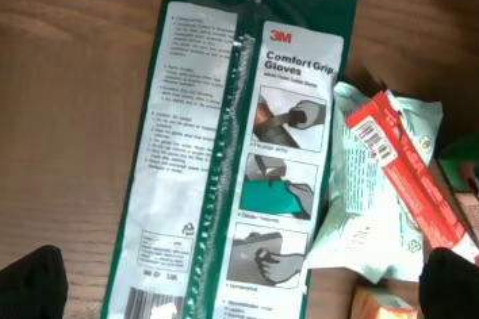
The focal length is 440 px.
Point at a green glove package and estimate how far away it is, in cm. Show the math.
Location: (204, 299)
Edge pixels: (135, 151), (325, 183)
Apparent size = sqrt((325 - 135)^2 + (183 - 151)^2) = 193 px
Physical size ≈ 13.2 cm
Distance from the camera = focal length * physical size / apparent size = 440 * 13.2 / 193 = 30.1 cm
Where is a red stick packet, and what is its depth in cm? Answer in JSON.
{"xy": [376, 127], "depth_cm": 28.4}
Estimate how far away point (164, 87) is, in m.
0.30
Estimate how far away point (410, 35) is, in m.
0.33
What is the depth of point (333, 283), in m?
0.31
